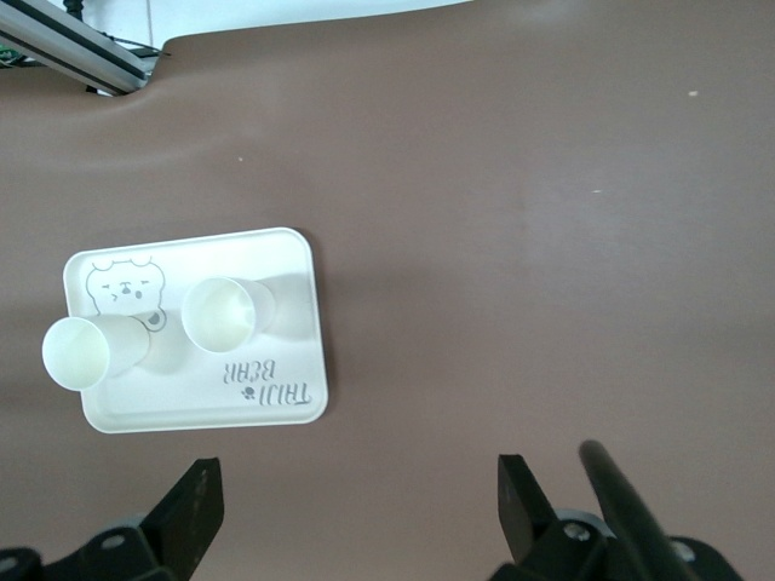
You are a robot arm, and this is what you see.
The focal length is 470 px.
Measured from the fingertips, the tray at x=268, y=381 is 39.8 centimeters away.
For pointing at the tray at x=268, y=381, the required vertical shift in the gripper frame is down.
